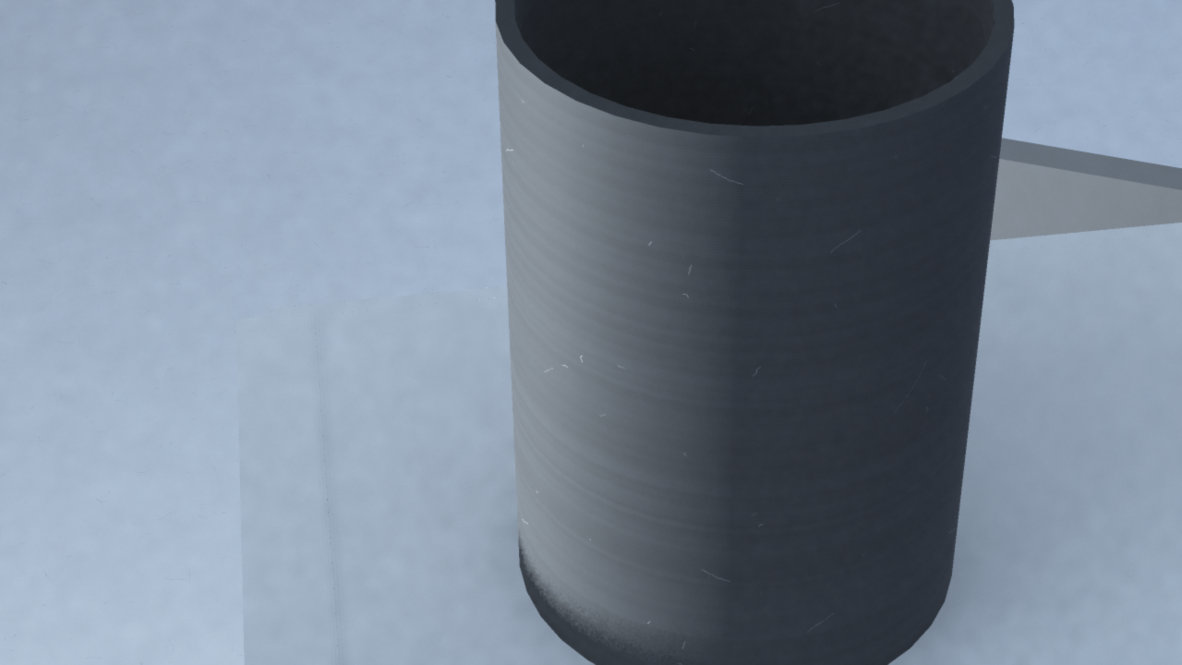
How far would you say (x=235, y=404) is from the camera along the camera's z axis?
2.361m

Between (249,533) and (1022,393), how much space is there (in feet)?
0.511

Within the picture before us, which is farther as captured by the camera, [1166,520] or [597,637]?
[1166,520]

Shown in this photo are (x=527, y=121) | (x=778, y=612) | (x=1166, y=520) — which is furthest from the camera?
(x=1166, y=520)

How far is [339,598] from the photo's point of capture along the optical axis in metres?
0.396

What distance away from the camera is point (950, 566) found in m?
0.392

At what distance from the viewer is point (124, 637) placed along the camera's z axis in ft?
6.812

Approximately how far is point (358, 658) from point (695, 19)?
0.413 ft

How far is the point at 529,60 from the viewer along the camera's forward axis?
1.067ft

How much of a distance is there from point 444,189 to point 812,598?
235.6 centimetres

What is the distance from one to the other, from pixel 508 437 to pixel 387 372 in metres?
0.033

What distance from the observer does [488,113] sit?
9.328ft

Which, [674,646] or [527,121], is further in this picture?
[674,646]

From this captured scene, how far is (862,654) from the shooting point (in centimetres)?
37.4

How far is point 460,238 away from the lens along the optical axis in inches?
102.77

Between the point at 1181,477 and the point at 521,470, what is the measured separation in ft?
0.430

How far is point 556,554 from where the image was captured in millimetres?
376

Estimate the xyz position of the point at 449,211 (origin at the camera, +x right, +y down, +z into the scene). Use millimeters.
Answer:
(-172, -146, 2657)

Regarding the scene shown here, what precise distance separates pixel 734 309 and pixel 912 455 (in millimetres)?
48

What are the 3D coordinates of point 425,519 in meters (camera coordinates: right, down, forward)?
(-0.031, 0.035, 0.413)

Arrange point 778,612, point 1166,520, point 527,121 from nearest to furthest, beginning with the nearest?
1. point 527,121
2. point 778,612
3. point 1166,520

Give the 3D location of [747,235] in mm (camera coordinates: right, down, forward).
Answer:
(23, -14, 317)
